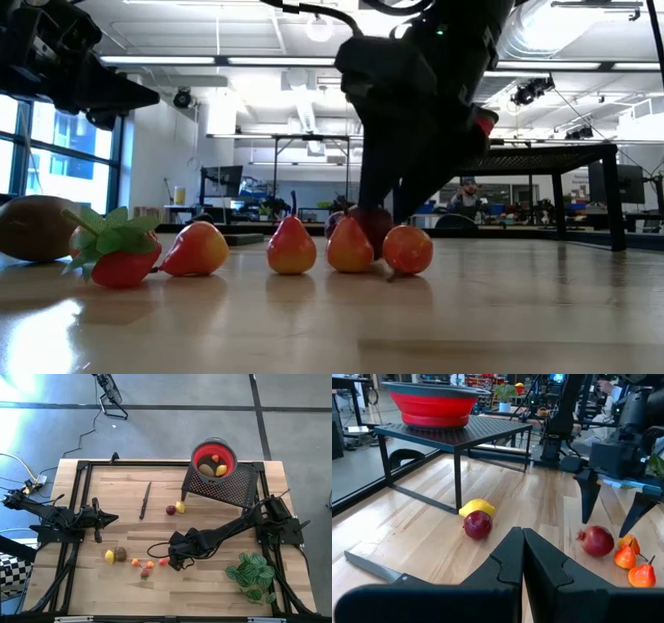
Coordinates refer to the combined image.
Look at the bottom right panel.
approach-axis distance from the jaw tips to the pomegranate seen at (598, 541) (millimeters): 215
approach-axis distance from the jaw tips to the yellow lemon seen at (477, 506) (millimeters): 289
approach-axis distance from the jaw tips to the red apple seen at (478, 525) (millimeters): 234
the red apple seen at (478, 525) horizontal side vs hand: left
